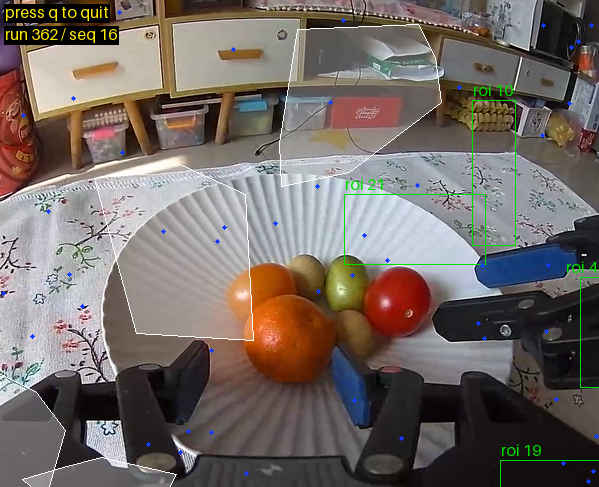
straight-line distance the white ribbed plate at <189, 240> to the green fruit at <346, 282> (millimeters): 94
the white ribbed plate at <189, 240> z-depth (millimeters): 219
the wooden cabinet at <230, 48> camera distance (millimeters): 933
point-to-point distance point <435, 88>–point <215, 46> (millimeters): 788
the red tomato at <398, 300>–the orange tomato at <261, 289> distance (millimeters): 68
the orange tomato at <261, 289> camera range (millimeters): 189
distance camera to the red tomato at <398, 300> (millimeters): 182
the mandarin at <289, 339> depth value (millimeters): 160
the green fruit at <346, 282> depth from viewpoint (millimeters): 207
